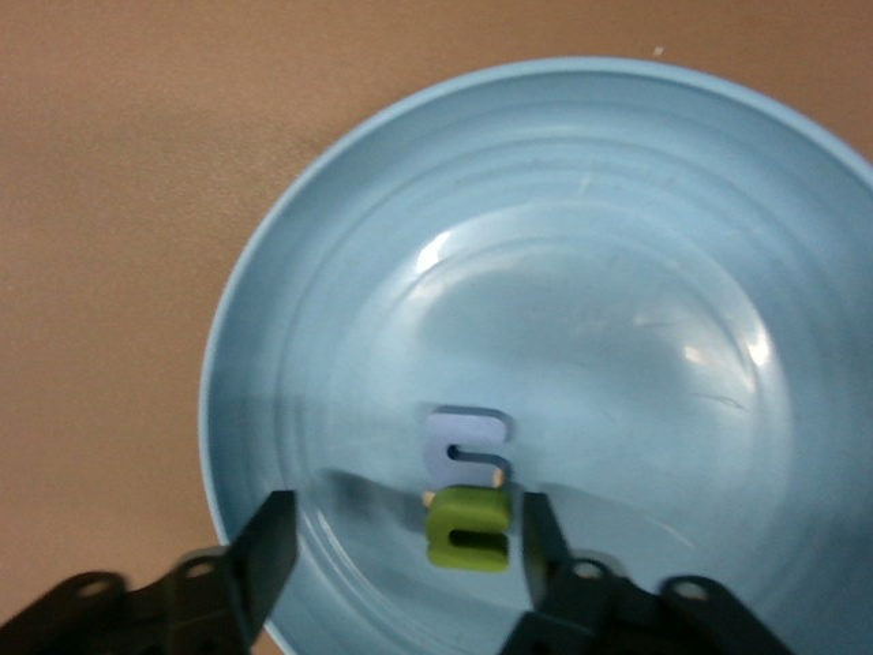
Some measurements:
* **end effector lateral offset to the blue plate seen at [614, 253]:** 59 mm right
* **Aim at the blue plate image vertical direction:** Up
